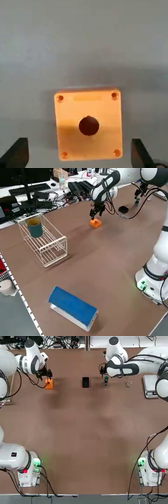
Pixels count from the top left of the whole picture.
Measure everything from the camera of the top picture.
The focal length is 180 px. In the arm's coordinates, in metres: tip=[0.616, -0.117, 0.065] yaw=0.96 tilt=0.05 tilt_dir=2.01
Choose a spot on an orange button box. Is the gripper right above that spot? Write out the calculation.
Orange button box: at (88, 123)
Where the gripper would land: (82, 126)
Gap right in the picture ≈ 0.007 m
Gap up in the picture ≈ 0.002 m
Picture right, in the arm's axes = (cos(yaw), sin(yaw)) = (cos(0.96), sin(0.96)) = (0.574, 0.819)
Picture up, in the arm's axes = (-sin(yaw), cos(yaw)) = (-0.819, 0.574)
Move = gap right * picture right + gap up * picture up = 0.007 * (0.574, 0.819) + 0.002 * (-0.819, 0.574) = (0.002, 0.007) m
Target = tip + move = (0.616, -0.117) + (0.002, 0.007) = (0.618, -0.110) m
Distance to move = sqrt(0.002^2 + 0.007^2) = 0.007 m
Lined up (within 0.02 m)? 0.007 < 0.02, so yes
